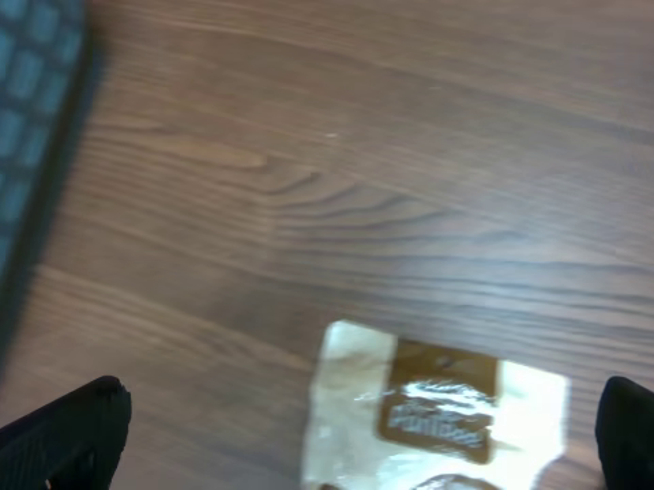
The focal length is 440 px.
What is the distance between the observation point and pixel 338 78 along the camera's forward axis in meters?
0.322

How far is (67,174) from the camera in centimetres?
34.3

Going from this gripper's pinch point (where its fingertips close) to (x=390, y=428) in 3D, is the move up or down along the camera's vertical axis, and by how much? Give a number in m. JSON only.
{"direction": "down", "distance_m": 0.085}

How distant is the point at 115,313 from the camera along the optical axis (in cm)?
32.4

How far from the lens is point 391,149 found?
0.309m

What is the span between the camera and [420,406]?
282 millimetres

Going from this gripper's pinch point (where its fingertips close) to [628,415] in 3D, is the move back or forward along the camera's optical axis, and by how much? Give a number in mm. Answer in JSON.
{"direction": "back", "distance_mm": 22}

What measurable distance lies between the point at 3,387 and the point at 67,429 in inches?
12.61

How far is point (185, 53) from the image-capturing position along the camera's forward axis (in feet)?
1.126

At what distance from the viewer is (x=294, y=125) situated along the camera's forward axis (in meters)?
0.322

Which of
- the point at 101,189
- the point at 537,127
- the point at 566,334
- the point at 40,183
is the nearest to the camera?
the point at 566,334

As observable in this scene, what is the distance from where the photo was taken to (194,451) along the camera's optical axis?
302 millimetres

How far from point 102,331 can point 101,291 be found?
28 millimetres

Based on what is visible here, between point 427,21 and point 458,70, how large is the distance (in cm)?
4.5

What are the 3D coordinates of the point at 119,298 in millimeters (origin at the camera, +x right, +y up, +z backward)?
(-147, -38, -325)

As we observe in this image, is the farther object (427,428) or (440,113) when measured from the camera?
(440,113)

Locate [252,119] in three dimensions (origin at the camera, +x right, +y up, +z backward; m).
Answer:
(-0.054, 0.092, -0.328)

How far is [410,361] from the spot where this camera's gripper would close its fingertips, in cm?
20.4

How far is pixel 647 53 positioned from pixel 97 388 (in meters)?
0.372

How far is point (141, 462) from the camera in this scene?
1.006 ft

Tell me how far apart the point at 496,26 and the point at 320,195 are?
17.6cm

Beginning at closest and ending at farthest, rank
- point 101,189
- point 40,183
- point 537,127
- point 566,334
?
1. point 566,334
2. point 537,127
3. point 40,183
4. point 101,189

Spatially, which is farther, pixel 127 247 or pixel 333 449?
pixel 127 247

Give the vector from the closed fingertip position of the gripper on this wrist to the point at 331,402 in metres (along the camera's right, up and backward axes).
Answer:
(-0.002, -0.070, -0.198)

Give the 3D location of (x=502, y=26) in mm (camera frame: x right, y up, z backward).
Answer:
(126, 158, -309)

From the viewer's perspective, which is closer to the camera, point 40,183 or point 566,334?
point 566,334

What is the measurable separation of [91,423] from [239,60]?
12.03 inches
